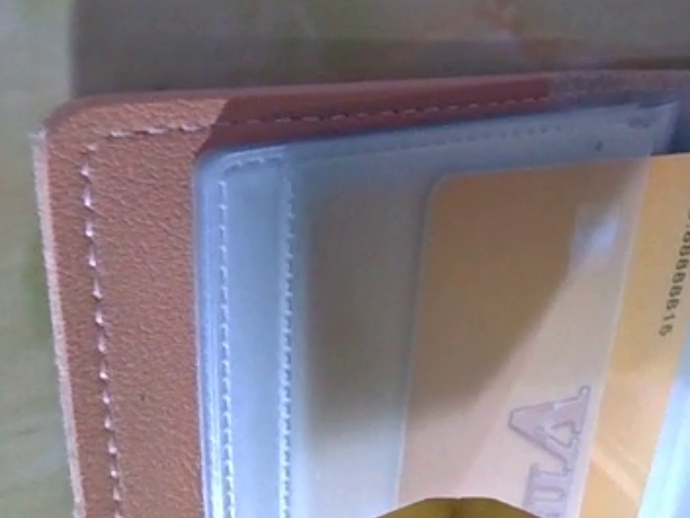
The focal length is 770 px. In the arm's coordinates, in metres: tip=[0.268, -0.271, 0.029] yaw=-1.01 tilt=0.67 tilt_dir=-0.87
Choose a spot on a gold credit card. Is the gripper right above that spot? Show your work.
Gold credit card: pixel (546, 350)
Where the gripper would land: (420, 459)
Offset right in the image ≈ 0.021 m
Offset up in the image ≈ 0.009 m
Image right, in the arm's axes = (cos(yaw), sin(yaw)) = (cos(-1.01), sin(-1.01)) = (0.532, -0.847)
Image up, in the arm's axes = (-sin(yaw), cos(yaw)) = (0.847, 0.532)
Move = offset right × image right + offset up × image up = 0.021 × (0.532, -0.847) + 0.009 × (0.847, 0.532) = (0.019, -0.013) m
Target = tip + move = (0.268, -0.271) + (0.019, -0.013) = (0.287, -0.284) m
Length of the move = √(0.019² + (-0.013)²) = 0.023 m
Lined up (within 0.02 m)? 0.023 ≥ 0.02, so no
